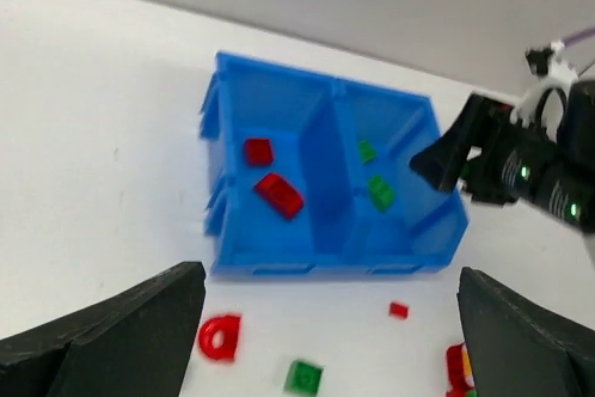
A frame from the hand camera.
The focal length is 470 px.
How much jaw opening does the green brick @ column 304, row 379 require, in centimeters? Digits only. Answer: 3.6
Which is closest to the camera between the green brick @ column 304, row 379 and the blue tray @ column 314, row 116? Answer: green brick
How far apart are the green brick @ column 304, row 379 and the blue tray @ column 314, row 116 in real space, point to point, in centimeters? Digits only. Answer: 32.9
